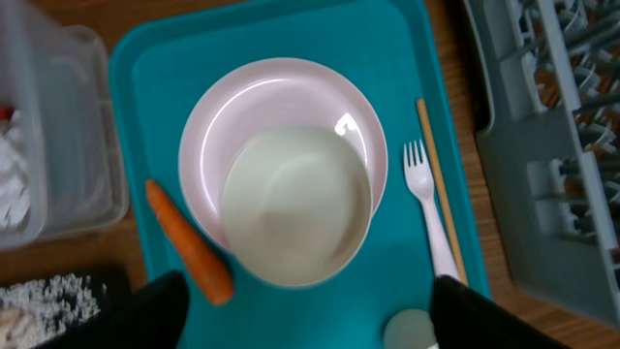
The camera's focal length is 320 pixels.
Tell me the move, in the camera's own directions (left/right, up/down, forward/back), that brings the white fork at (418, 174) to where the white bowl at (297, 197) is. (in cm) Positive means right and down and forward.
-11.4, +1.9, -2.2
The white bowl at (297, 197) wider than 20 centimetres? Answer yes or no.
no
